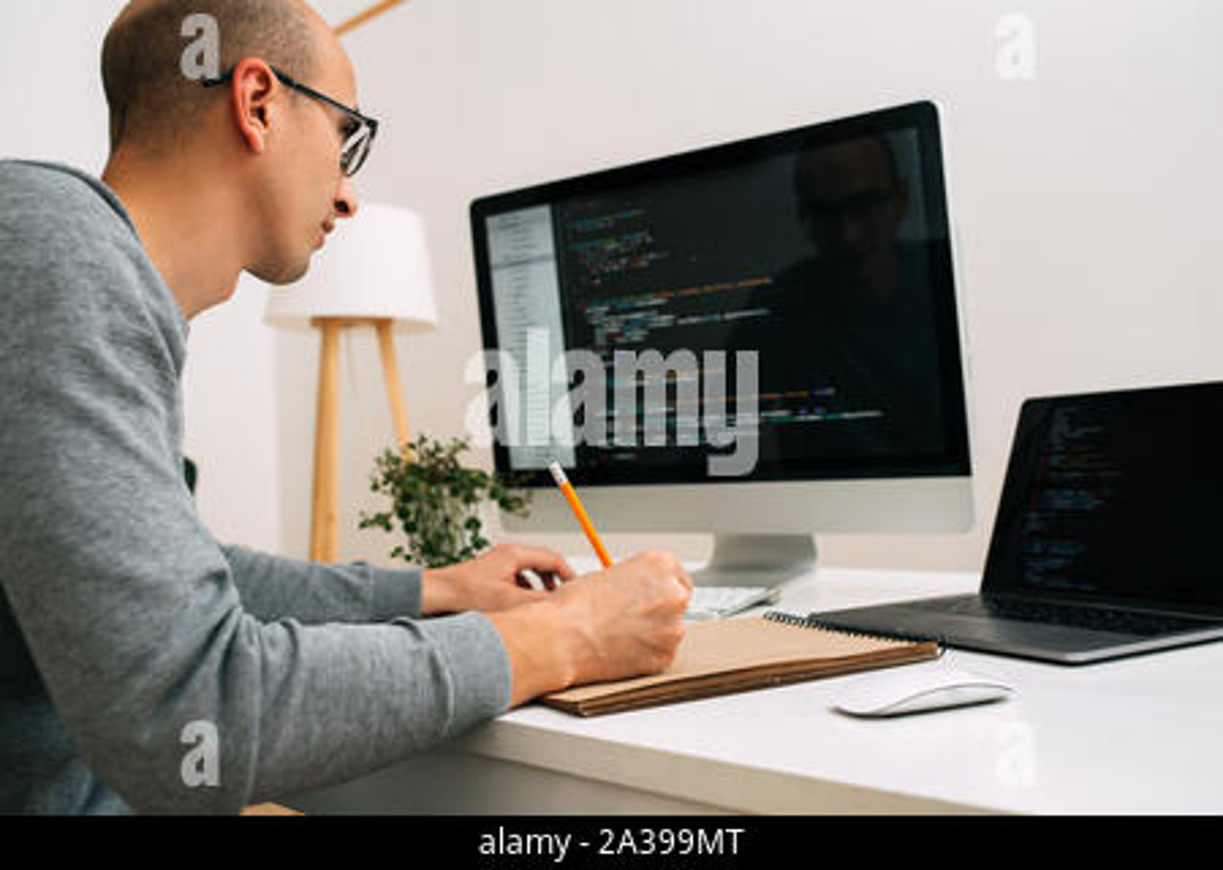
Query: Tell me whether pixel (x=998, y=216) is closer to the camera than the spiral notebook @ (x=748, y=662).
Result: Nope.
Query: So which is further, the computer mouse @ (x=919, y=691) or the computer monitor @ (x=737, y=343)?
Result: The computer monitor.
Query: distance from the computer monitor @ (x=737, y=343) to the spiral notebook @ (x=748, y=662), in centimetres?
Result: ~49.6 centimetres.
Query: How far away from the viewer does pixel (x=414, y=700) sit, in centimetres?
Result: ~87.8 centimetres.
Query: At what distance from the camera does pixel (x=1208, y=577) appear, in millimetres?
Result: ~1092 millimetres.
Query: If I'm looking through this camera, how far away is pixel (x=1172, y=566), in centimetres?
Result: ~111.5 centimetres.
